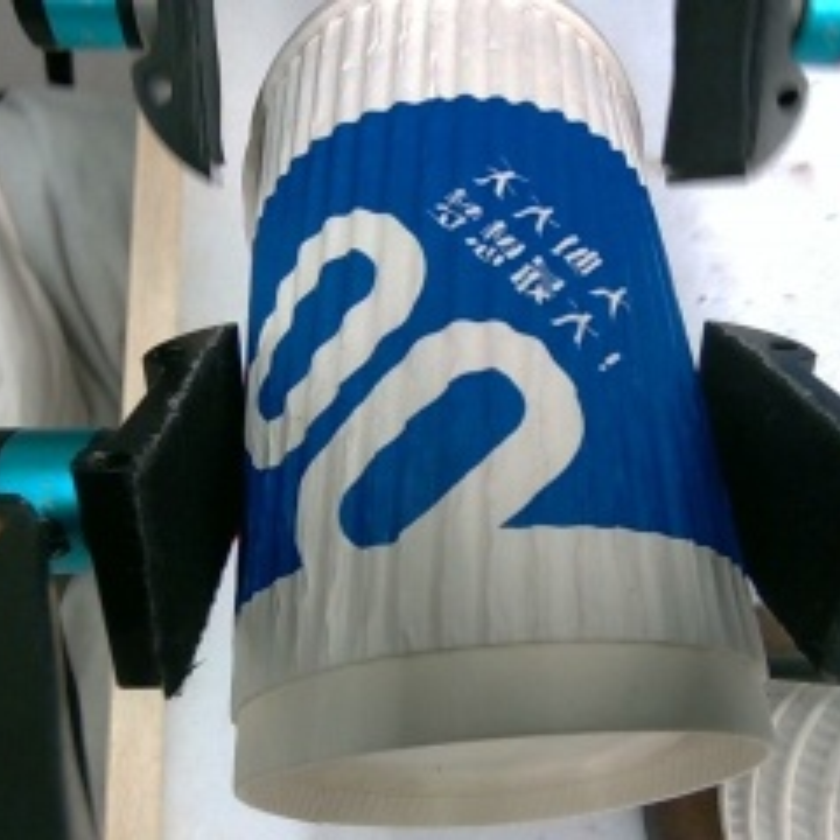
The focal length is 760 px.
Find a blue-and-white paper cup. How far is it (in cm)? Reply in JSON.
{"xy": [498, 663], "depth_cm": 5.9}
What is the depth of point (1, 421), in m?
0.27
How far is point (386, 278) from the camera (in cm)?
7.7
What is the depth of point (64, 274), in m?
0.32
